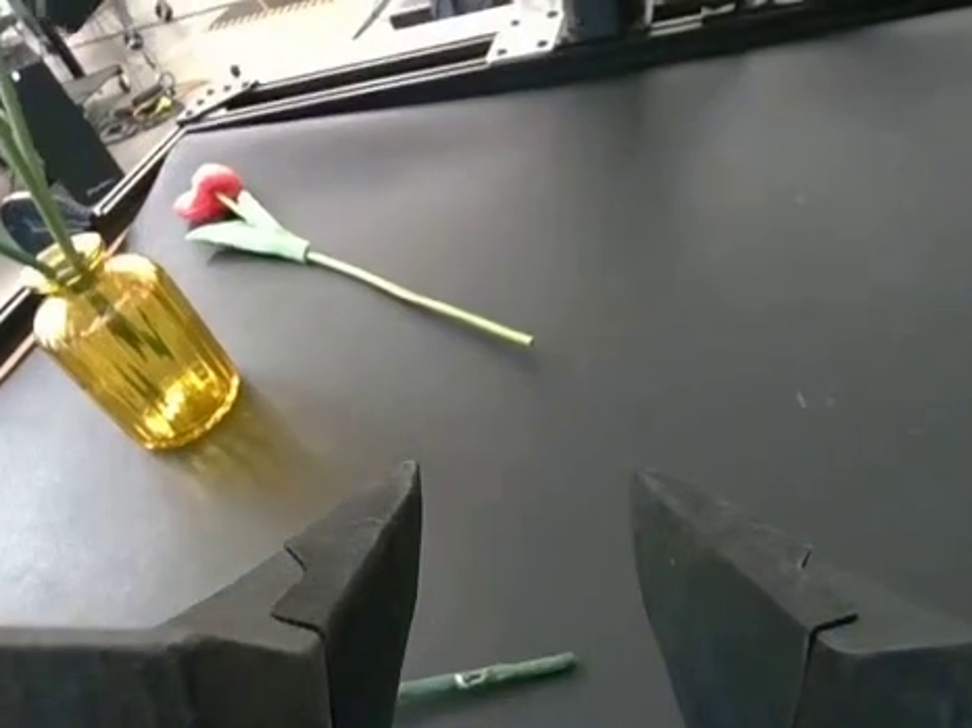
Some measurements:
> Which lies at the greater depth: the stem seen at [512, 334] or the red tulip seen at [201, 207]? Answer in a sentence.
The red tulip is deeper.
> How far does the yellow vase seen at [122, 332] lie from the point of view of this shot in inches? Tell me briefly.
11.3 inches from the camera.
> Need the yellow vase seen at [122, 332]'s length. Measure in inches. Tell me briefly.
Probably 4.0 inches.
